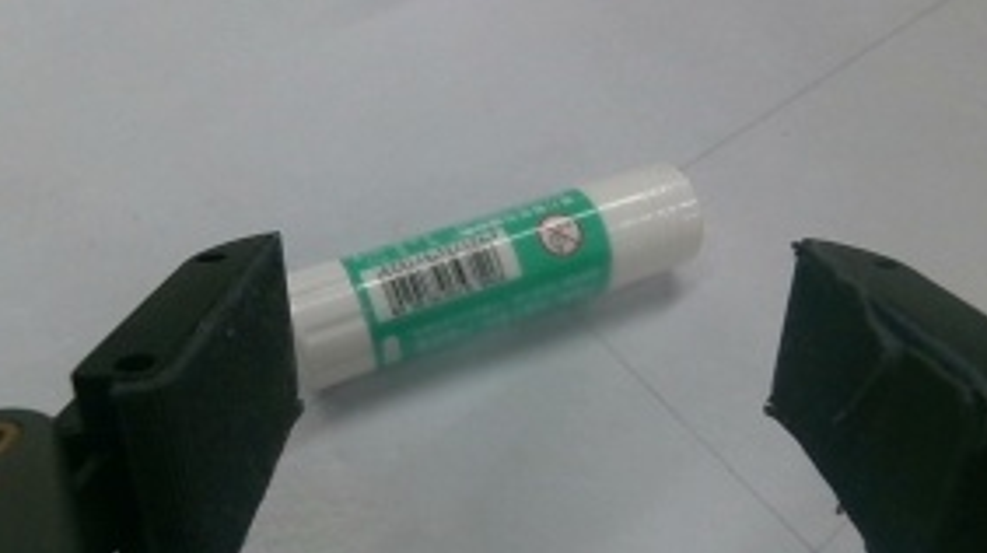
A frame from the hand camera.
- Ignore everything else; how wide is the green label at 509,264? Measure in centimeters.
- 2.3 cm.
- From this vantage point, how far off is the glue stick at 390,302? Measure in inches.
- 6.1 in.
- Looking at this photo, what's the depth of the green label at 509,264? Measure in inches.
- 6.4 in.
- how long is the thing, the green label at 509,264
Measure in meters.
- 0.055 m.
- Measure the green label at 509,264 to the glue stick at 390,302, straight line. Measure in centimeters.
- 2.7 cm.
